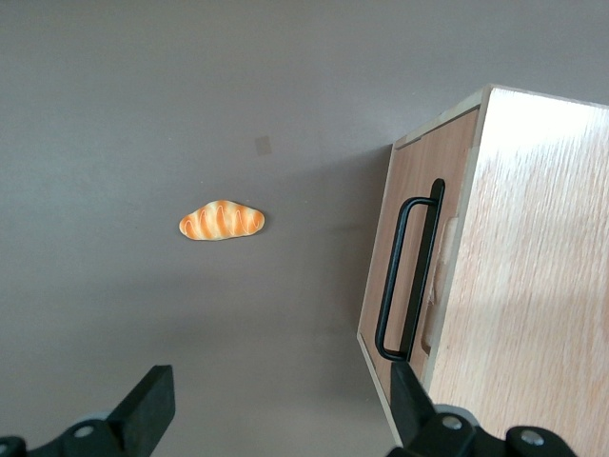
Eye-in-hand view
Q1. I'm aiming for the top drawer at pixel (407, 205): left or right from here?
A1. Right

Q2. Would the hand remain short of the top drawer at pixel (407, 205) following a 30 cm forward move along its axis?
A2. No

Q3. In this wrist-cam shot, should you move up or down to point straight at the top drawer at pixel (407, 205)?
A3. Up

